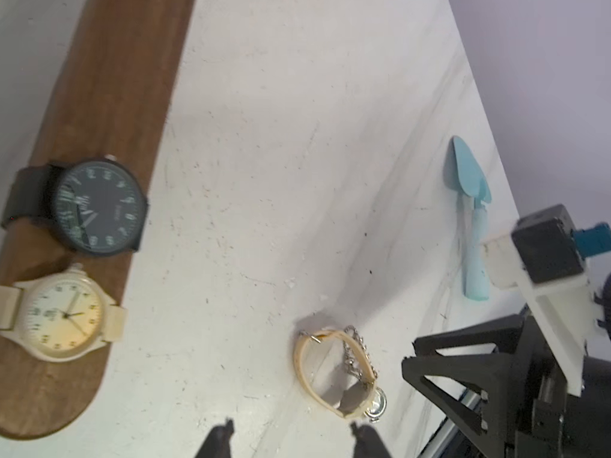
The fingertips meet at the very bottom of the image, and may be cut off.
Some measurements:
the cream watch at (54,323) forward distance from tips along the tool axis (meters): 0.061
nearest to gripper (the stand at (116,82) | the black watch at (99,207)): black watch
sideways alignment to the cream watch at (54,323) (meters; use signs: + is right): -0.094
